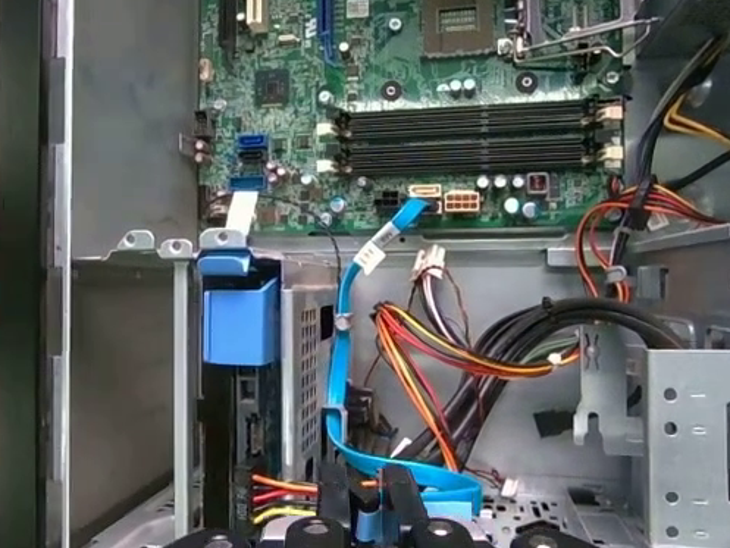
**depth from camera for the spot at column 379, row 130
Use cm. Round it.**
33 cm

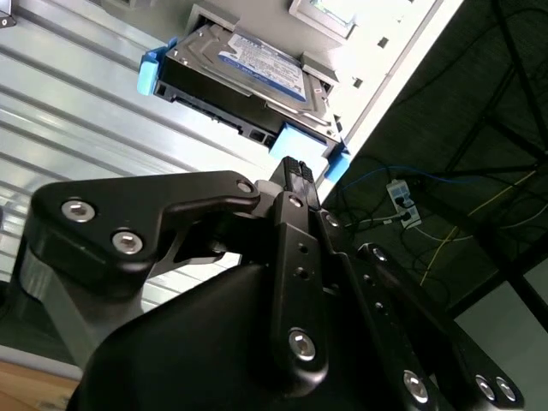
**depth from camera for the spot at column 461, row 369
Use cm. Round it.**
8 cm

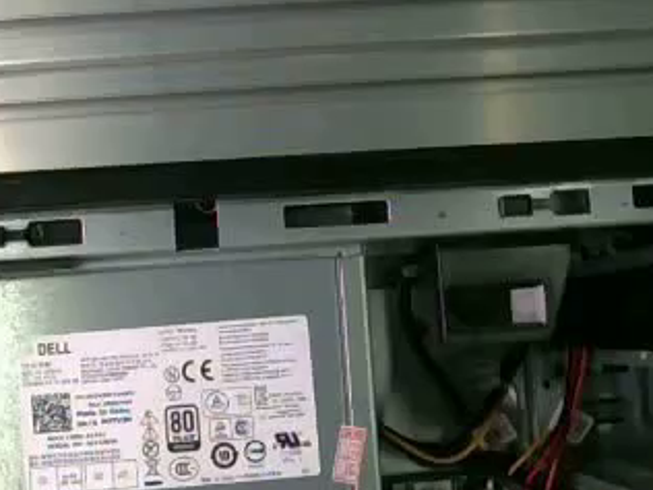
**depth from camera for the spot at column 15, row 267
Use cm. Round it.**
20 cm

